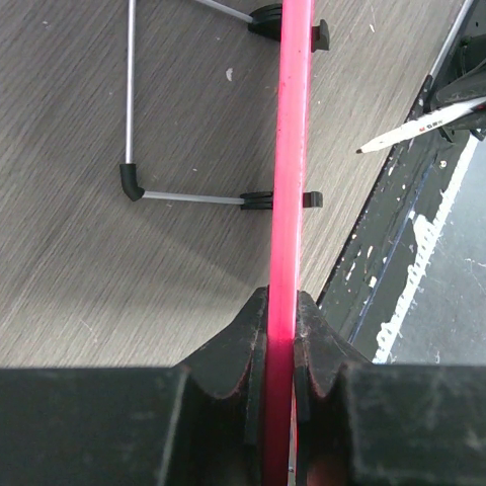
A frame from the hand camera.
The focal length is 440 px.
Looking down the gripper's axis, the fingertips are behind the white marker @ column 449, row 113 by 15.2 centimetres.
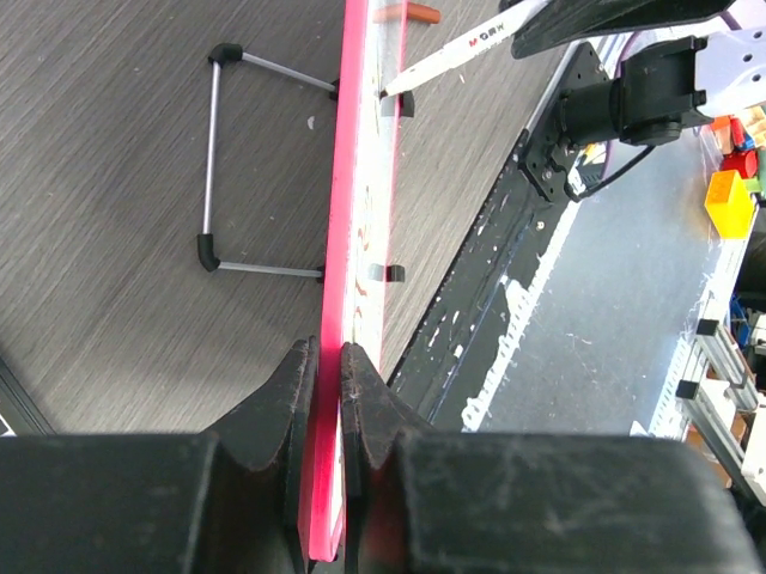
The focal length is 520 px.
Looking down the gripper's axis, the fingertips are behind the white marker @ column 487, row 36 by 13.0 centimetres.
